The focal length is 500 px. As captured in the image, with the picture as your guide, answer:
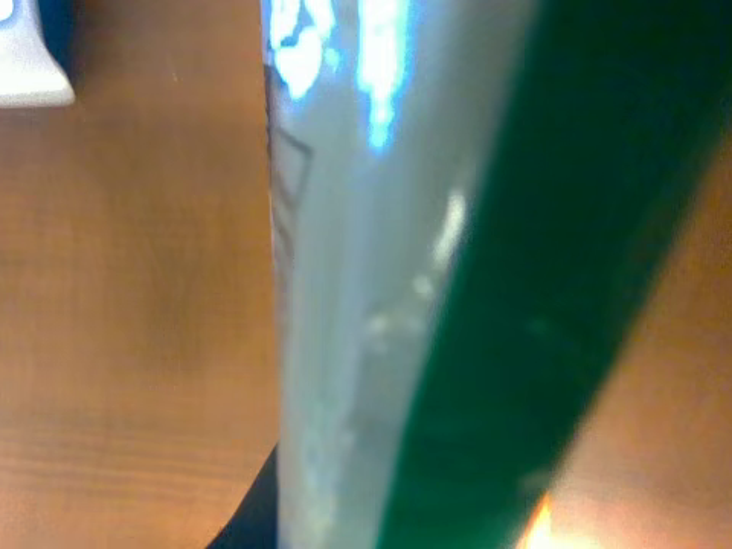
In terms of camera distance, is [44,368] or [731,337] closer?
[44,368]

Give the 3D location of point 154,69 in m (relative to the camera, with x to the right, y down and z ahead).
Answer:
(-0.159, -0.155, 0.359)

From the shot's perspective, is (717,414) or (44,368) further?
(717,414)

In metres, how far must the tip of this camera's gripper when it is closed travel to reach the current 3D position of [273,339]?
0.262

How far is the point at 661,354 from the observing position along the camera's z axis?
36.5cm

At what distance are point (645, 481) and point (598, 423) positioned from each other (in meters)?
0.051

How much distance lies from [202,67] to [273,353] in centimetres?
21.9

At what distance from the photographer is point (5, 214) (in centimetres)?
34.5

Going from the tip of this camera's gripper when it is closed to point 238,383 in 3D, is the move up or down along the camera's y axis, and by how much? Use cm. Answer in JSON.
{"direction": "down", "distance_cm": 4.3}

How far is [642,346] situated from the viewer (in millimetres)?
364

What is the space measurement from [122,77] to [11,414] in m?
0.262

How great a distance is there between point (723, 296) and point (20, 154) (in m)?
0.523

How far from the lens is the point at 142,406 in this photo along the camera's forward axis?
1.120 feet

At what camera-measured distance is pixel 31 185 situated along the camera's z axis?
1.140 feet

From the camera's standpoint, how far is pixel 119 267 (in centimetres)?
34.7

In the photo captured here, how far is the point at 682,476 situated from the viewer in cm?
36.0

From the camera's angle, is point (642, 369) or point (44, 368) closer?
point (44, 368)

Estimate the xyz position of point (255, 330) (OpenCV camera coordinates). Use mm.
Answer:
(-80, 40, 350)

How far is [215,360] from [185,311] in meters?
0.042

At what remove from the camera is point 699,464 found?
1.184 ft

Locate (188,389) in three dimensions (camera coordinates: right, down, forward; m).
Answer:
(-0.127, 0.082, 0.344)

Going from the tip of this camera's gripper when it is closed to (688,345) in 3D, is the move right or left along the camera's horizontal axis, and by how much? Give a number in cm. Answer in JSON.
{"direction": "right", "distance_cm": 23.4}

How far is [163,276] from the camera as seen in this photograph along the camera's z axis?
349 mm

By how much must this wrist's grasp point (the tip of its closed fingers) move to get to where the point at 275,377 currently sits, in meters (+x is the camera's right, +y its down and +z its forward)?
(-0.057, 0.039, 0.254)

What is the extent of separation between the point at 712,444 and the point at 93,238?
0.464 meters
